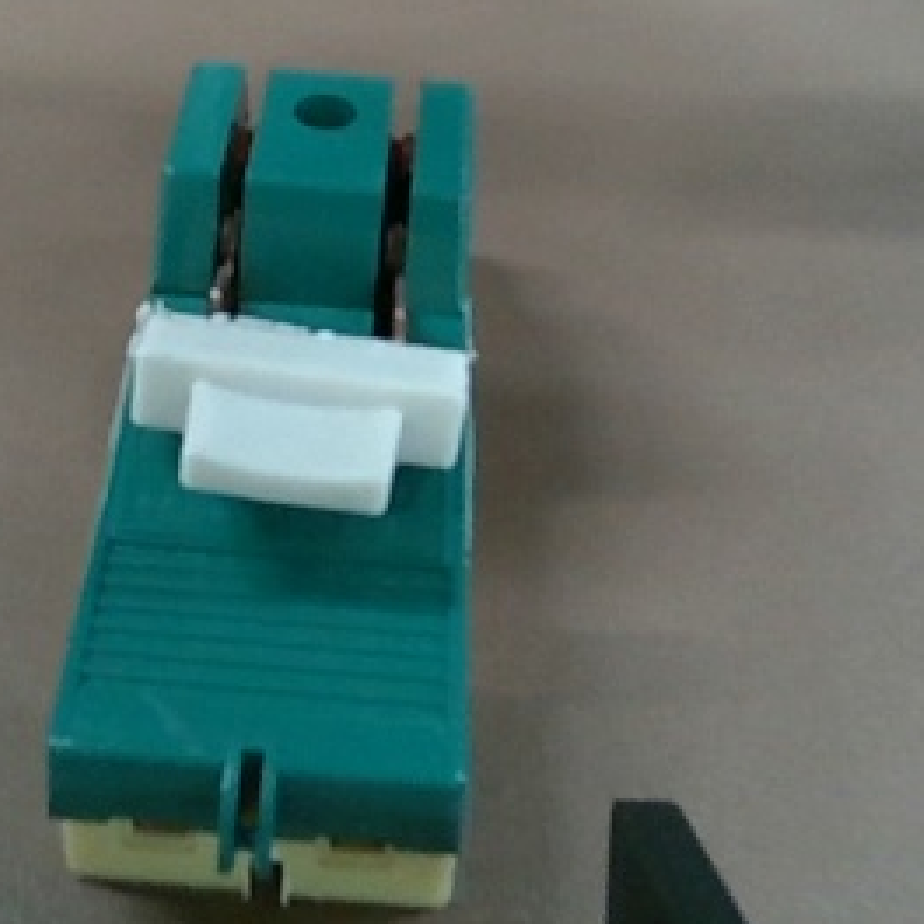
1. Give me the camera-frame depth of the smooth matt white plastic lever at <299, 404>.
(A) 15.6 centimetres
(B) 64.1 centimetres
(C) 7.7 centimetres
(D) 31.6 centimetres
A
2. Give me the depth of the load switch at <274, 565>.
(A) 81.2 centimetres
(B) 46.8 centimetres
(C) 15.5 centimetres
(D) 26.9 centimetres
C
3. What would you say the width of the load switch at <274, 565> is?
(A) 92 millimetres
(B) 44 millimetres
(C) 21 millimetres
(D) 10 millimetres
B
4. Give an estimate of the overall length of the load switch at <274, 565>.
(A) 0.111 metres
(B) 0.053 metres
A
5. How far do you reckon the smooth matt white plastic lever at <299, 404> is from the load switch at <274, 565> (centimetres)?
1.9 centimetres
